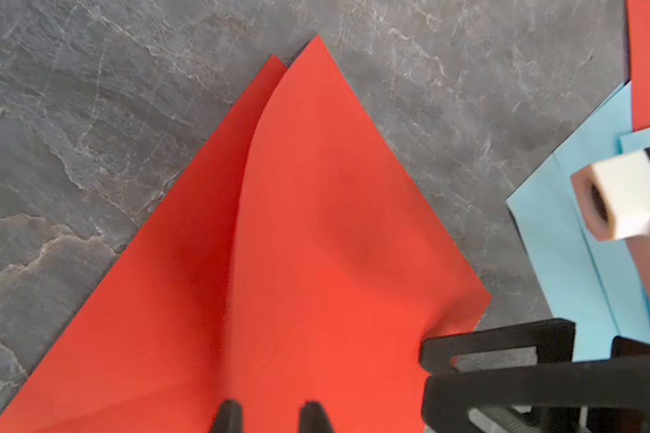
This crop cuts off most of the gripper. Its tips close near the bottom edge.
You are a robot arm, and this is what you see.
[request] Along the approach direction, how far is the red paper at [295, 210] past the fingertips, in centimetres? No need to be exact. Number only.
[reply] 13
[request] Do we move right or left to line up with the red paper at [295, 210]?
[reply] right
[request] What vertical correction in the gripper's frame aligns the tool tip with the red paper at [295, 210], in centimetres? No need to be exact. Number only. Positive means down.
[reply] 3
